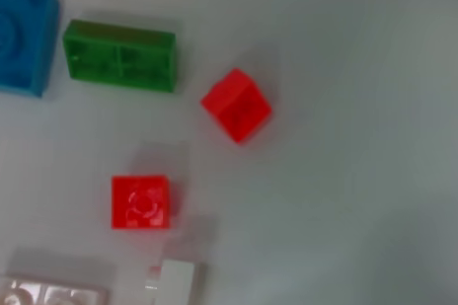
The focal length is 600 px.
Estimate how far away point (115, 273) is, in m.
0.183
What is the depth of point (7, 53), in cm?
18.0
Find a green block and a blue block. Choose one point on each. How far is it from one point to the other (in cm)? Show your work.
Green block: pixel (125, 56), depth ≈ 18.1 cm
Blue block: pixel (7, 22), depth ≈ 18.1 cm
Difference across the image ≈ 3.7 cm
Depth difference = 18.1 - 18.1 = 0.0 cm
Total distance = √(difference across the image² + depth difference²) = √(3.7² + 0.0²) = 3.7 cm
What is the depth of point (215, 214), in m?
0.187
